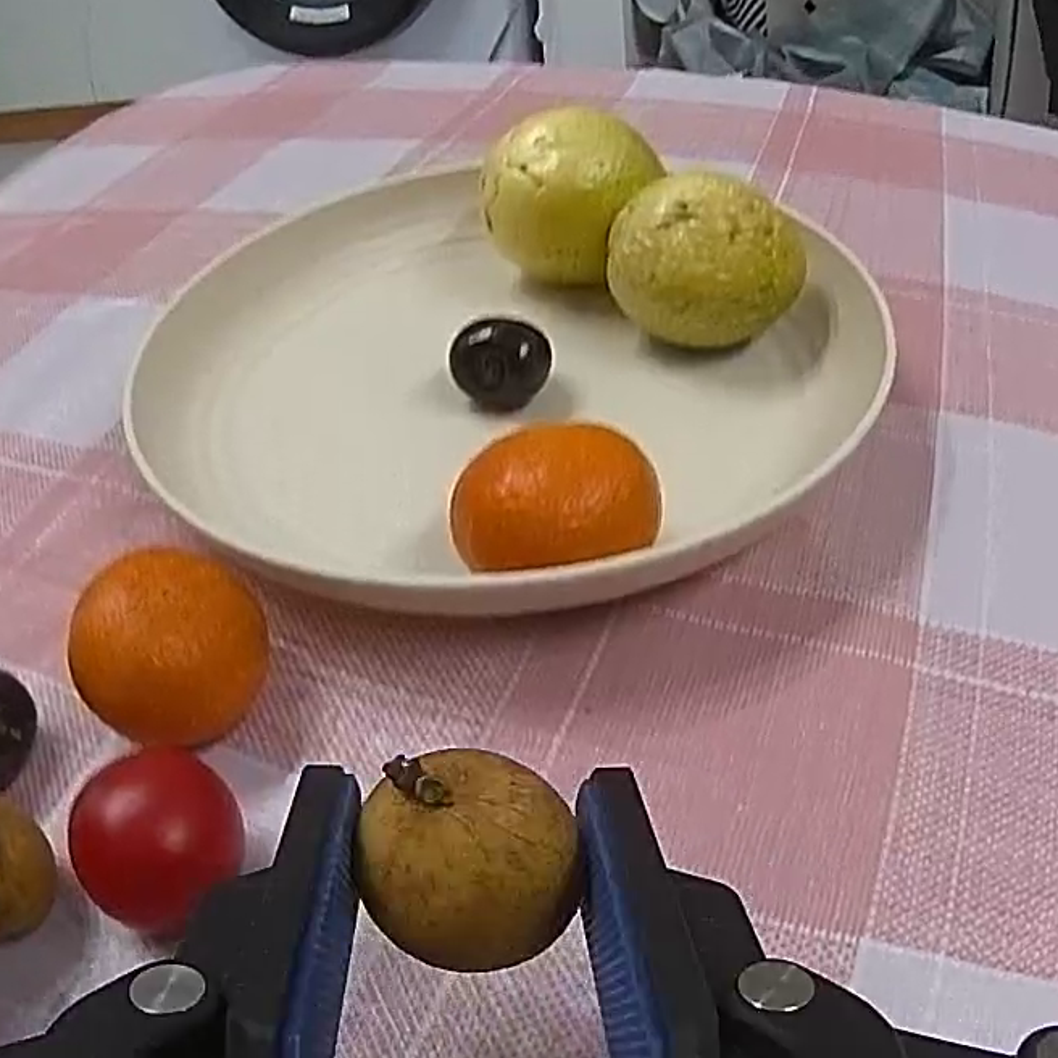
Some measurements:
Query: If the robot collected items in top-down order as shown in the photo, which of the small orange @ 565,489 or the tan fruit @ 466,853 would be collected earlier?
Result: the small orange
Query: Towing the small orange @ 565,489 and the tan fruit @ 466,853 away from the lens together, is the small orange @ 565,489 the trailing one?
Result: no
Query: Would panning the wrist camera slightly left bring the cream plate @ 297,416 nearer the image centre?
Result: yes
